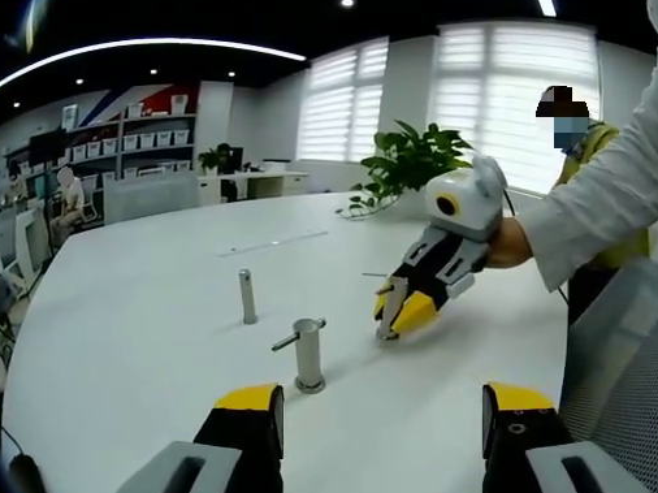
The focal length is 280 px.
What is the depth value of point 425,56 in inches?
Answer:
approx. 92.4 inches
If you measured from the camera, how much farther would point 286,181 be than point 518,360 in inches?
Answer:
approx. 120.4 inches
In terms of depth, which comes first from the camera: point 418,360 or point 366,69?
Answer:
point 418,360
How far is point 260,368 from where the picture was taken in inches?
Answer:
approx. 9.3 inches
